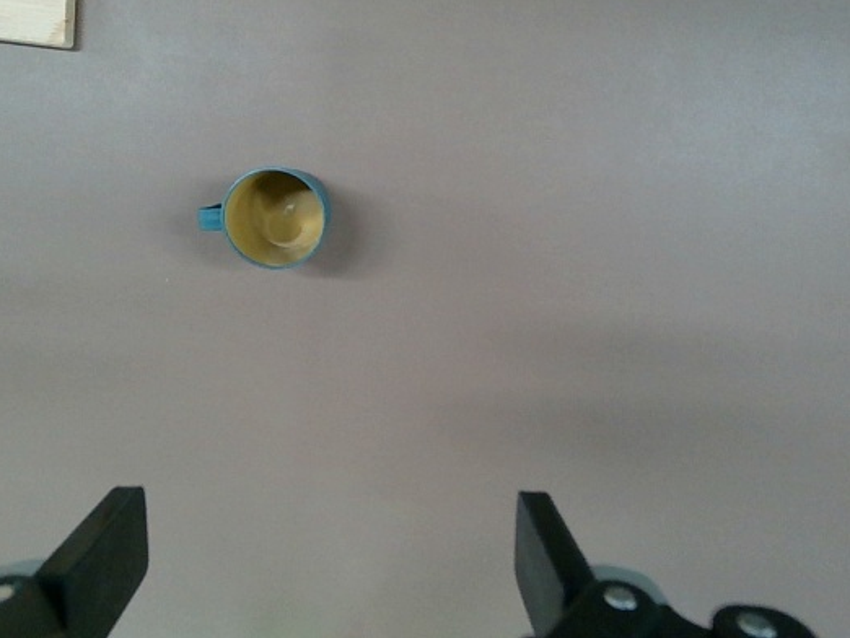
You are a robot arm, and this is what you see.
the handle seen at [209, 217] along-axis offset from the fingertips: 0.37m.
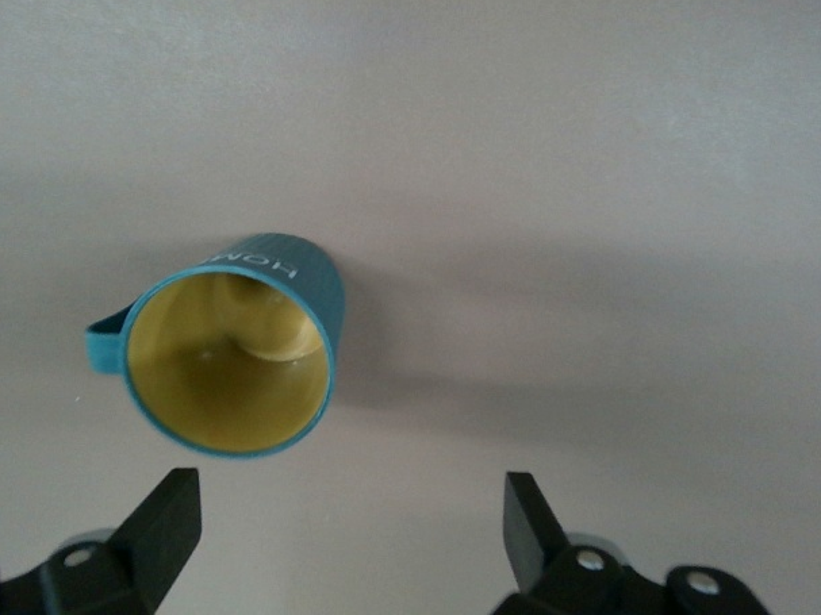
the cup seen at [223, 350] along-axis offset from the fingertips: 0.13m.
